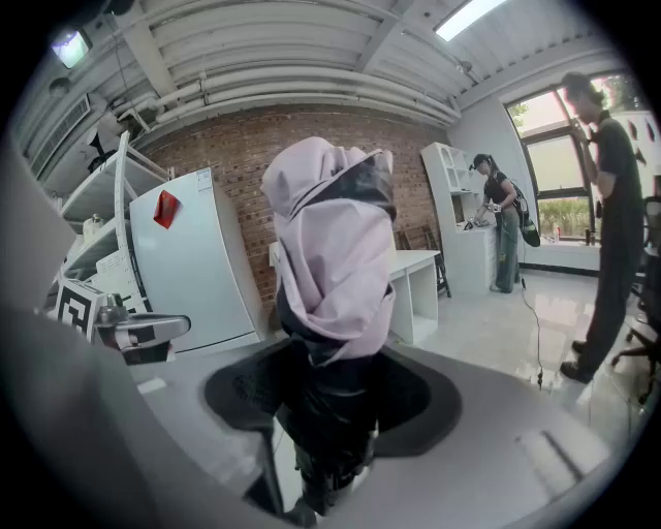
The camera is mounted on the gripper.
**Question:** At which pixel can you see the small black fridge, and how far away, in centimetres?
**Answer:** The camera can't see the small black fridge from here.

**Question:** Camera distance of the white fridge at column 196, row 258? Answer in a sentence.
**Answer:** In this image, the depth of the white fridge at column 196, row 258 is roughly 57.7 centimeters.

